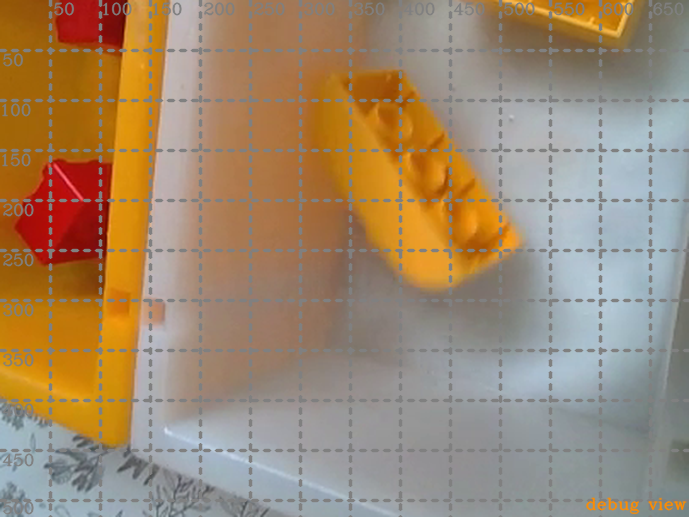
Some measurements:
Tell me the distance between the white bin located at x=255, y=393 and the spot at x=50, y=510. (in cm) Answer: They're about 17.5 cm apart.
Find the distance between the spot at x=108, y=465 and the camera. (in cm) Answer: Roughly 27.8 cm from the viewpoint.
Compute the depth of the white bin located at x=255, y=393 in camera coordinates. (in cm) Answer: Its depth is about 17.3 cm.
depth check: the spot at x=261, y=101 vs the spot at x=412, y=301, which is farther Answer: The farther one is the spot at x=412, y=301.
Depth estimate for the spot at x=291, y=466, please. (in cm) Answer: 14.4 cm.
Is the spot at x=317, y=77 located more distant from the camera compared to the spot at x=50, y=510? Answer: no
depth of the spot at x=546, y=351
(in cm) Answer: 18.8 cm from the camera.
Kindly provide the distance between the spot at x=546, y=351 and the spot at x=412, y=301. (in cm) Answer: About 4.3 cm, straight-line.
